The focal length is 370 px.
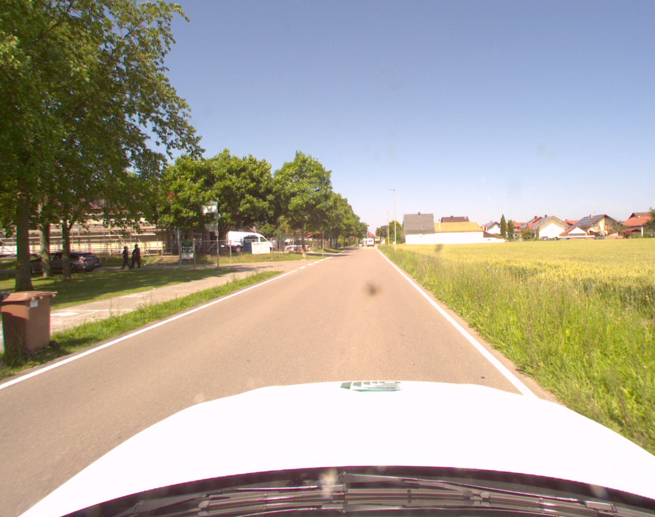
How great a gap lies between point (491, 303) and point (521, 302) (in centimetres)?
77

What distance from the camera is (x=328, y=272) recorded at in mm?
19282

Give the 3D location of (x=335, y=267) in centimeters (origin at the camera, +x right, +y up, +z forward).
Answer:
(60, -51, 2280)

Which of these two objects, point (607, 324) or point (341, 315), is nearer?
point (607, 324)

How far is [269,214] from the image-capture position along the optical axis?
112 ft

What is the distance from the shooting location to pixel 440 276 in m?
10.5

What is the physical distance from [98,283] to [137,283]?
235 cm

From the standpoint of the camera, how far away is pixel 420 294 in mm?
10308

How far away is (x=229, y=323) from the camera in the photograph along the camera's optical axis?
732cm

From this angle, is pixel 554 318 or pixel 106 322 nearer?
pixel 554 318

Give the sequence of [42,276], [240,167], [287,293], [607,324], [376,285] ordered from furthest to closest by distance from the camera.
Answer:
[240,167] → [42,276] → [376,285] → [287,293] → [607,324]

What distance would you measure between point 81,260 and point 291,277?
16.5 metres

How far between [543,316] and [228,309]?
257 inches

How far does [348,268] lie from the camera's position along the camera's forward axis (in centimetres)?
2096

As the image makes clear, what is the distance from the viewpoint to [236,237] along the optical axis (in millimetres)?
45315

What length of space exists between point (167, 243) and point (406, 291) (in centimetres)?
3276

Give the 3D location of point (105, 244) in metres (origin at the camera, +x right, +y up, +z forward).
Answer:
(-18.52, 1.24, 33.35)

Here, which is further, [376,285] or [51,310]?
[376,285]

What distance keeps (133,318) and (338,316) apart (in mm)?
4018

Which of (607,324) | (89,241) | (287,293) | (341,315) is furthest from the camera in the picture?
(89,241)

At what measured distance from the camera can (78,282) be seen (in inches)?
794

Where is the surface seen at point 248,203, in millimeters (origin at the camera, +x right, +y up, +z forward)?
(-6607, 4661, 32373)

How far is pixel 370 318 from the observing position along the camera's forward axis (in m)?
7.34
